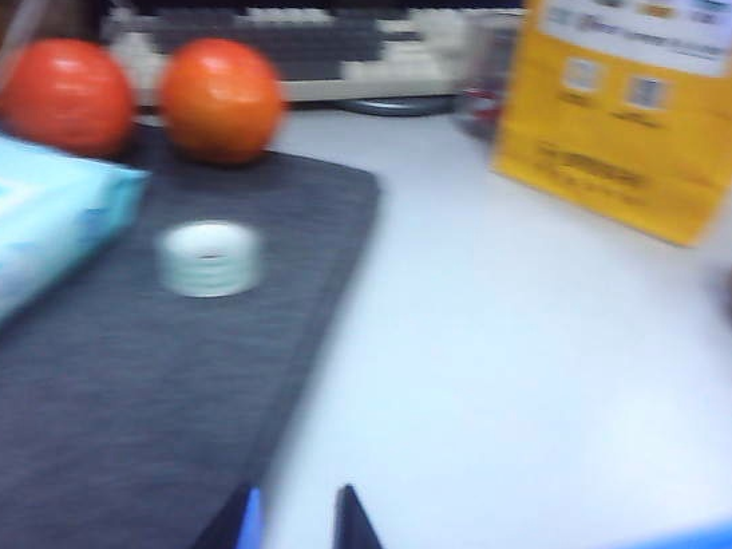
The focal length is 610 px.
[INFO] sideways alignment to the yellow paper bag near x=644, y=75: Right: 18.3 centimetres
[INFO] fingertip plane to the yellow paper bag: 31.7 centimetres
